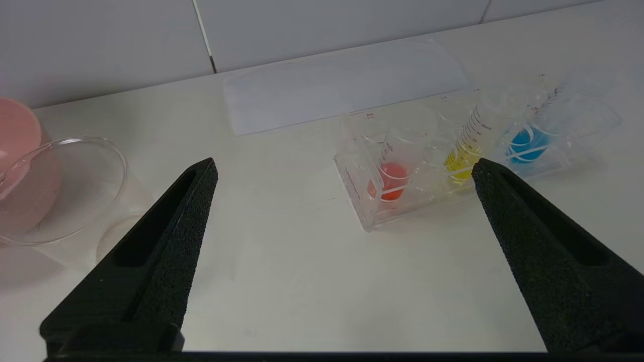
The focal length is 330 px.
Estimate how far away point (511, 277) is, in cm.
28.2
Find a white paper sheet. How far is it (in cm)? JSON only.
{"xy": [305, 89], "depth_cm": 39.6}
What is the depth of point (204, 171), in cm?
10.9
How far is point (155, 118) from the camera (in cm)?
37.2
